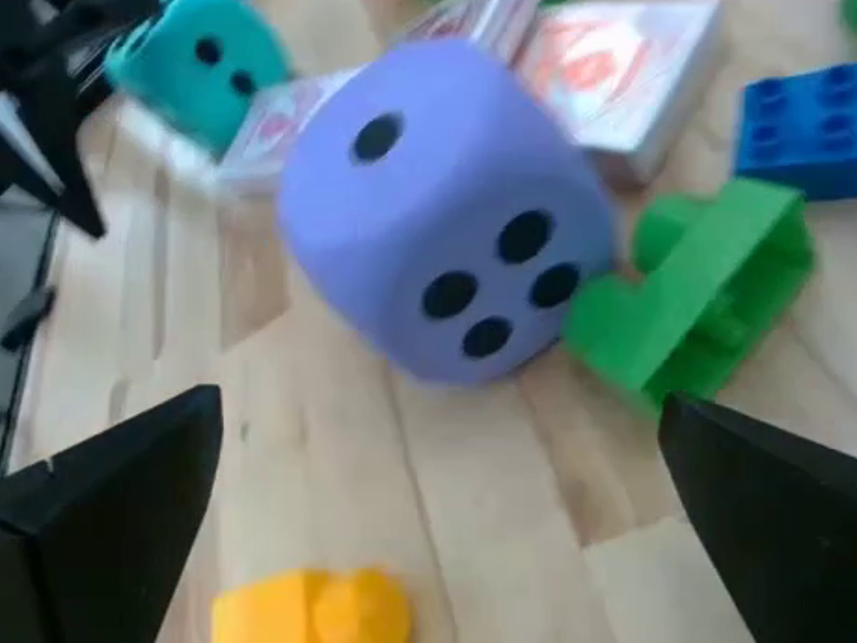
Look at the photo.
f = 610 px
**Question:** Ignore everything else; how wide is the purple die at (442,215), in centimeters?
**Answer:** 7.6 cm

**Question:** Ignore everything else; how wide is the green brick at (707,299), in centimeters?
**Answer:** 4.4 cm

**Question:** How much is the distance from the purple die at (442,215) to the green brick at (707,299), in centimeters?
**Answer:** 6.8 cm

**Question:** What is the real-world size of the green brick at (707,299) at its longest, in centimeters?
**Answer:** 6.4 cm

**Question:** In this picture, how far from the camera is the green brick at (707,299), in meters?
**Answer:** 0.148 m

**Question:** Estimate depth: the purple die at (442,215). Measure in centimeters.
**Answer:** 15.1 cm

